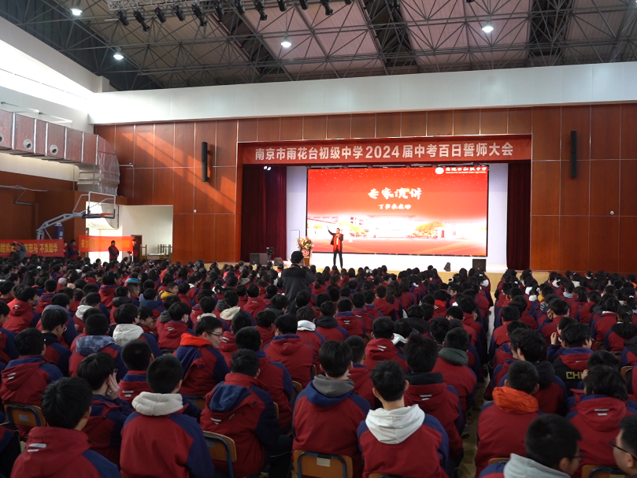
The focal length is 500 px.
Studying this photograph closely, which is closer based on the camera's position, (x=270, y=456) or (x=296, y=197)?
(x=270, y=456)

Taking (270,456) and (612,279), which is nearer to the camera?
(270,456)

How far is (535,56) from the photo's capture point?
16629 millimetres

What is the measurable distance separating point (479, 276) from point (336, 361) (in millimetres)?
6309

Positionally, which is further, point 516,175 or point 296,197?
point 296,197

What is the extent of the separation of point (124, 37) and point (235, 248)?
26.4 feet

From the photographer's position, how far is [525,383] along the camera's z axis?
216 centimetres

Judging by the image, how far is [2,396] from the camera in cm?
275

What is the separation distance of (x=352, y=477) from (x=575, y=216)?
13.5 m

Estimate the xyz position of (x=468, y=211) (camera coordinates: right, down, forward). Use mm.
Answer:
(4670, -855, 15182)

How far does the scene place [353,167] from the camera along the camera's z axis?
53.6 feet

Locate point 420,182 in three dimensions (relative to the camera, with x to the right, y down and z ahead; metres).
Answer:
(3.24, -1.80, 15.65)

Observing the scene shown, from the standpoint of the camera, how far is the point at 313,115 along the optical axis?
609 inches

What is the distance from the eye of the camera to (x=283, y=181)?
58.9 ft

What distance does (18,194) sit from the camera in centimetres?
1607

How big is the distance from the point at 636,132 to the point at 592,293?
999cm

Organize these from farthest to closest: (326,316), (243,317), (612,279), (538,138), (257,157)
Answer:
1. (257,157)
2. (538,138)
3. (612,279)
4. (326,316)
5. (243,317)

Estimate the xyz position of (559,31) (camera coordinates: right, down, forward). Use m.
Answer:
(7.11, -6.11, 14.27)

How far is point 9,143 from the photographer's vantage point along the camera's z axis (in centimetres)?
1377

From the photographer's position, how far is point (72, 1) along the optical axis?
1516 centimetres

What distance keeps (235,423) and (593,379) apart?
65.2 inches

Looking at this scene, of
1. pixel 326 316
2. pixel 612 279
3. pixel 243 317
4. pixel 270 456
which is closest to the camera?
pixel 270 456

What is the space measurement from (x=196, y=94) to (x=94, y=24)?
3966mm
